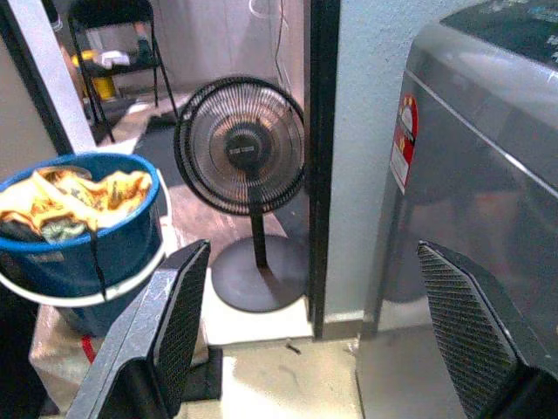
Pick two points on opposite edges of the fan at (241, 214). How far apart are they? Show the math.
Physical size ≈ 60.1 cm
Opposite edges: (237, 77), (244, 310)
Apparent size = √((244 - 237)² + (310 - 77)²) = 233 px
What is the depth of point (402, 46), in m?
0.521
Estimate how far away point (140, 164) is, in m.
0.697
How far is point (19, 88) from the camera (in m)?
1.236
